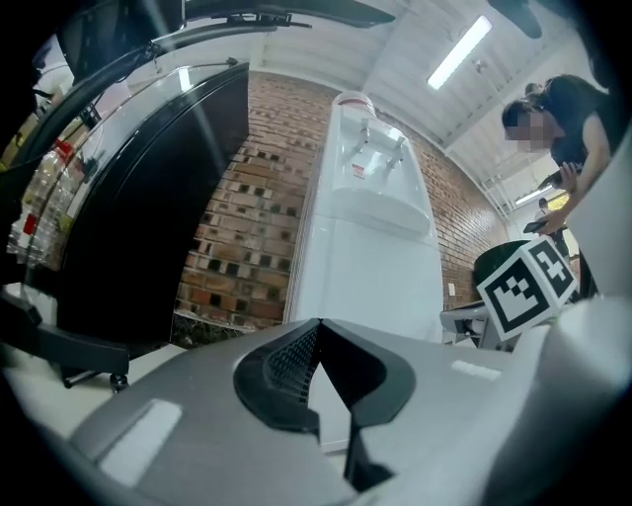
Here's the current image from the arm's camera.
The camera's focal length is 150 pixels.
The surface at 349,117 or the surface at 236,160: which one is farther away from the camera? surface at 236,160
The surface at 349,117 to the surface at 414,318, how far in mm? 502
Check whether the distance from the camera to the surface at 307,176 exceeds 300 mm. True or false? true
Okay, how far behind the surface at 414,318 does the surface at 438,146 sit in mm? 1313
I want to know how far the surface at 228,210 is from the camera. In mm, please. 546
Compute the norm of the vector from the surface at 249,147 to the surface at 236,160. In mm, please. 113
